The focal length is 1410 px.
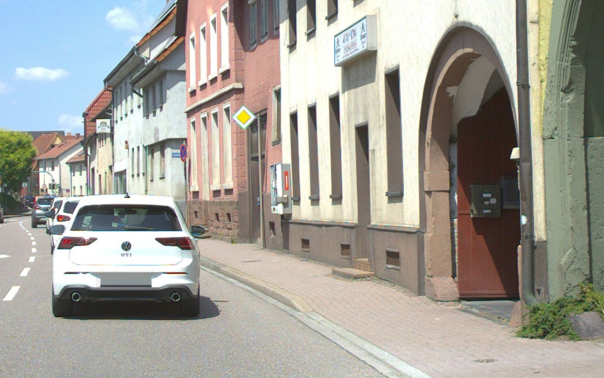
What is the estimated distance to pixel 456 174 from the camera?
58.4 feet

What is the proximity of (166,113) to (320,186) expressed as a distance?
2860 cm

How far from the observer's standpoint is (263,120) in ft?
106

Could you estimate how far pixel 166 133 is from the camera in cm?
5439

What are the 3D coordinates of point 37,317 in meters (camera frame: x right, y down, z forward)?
(-3.09, 1.49, 16.36)

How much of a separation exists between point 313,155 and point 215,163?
15799 millimetres

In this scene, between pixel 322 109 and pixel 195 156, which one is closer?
pixel 322 109

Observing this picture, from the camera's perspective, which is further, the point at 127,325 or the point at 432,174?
the point at 432,174

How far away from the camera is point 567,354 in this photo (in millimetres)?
12036

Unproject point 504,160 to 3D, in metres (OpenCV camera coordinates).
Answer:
(2.56, -0.36, 17.90)

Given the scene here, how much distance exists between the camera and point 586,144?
13.1 meters

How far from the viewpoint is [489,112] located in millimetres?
17932

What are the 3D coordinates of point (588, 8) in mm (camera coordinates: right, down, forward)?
(2590, -1622, 12800)

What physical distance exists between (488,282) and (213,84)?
84.6 feet

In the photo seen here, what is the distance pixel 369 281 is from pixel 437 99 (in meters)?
3.49

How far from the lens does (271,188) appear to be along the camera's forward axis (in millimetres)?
32206

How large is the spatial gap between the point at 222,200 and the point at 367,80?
19.7m

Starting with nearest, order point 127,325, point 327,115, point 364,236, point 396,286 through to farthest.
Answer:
point 127,325 < point 396,286 < point 364,236 < point 327,115

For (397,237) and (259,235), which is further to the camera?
(259,235)

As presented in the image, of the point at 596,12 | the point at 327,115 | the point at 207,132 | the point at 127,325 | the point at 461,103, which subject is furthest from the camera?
the point at 207,132

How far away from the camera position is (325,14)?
2630 cm

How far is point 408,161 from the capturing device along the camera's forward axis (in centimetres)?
1994

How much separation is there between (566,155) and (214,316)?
17.0ft
